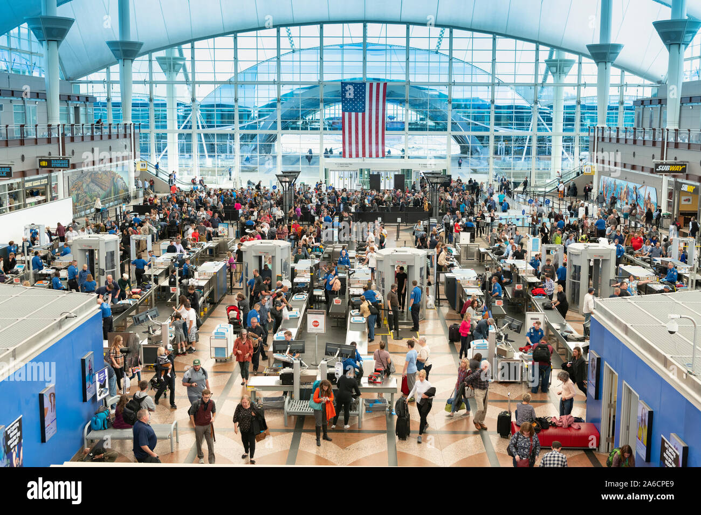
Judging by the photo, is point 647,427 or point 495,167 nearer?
point 647,427

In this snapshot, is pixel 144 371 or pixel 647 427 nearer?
pixel 647 427

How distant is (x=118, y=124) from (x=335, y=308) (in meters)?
27.8

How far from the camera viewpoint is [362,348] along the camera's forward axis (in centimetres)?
1338

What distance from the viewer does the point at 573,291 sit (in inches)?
725

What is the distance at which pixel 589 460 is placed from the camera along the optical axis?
9.64 m

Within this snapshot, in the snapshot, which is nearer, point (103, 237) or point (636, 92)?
point (103, 237)

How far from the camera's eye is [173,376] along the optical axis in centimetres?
1159

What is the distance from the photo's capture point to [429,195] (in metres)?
37.2

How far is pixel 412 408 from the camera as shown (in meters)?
11.6

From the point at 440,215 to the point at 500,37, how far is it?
18.9 m

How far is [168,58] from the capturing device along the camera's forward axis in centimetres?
4809

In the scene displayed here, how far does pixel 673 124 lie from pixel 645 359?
93.9 ft

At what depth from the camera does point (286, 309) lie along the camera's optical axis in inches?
603

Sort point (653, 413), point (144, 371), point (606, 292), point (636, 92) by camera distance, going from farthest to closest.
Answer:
point (636, 92), point (606, 292), point (144, 371), point (653, 413)

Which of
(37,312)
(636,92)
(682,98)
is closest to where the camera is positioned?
(37,312)

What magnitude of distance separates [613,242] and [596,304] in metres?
11.5

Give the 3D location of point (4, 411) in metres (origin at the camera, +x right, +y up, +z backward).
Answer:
(-3.65, -1.63, -7.62)

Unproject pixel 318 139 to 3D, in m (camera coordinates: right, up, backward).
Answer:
(-2.12, 7.97, -48.69)

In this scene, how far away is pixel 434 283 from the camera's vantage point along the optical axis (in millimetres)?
19969

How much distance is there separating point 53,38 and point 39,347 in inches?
1084

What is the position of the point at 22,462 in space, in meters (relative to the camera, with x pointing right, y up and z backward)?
(-3.65, -2.29, -8.05)

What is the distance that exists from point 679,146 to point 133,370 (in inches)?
1010
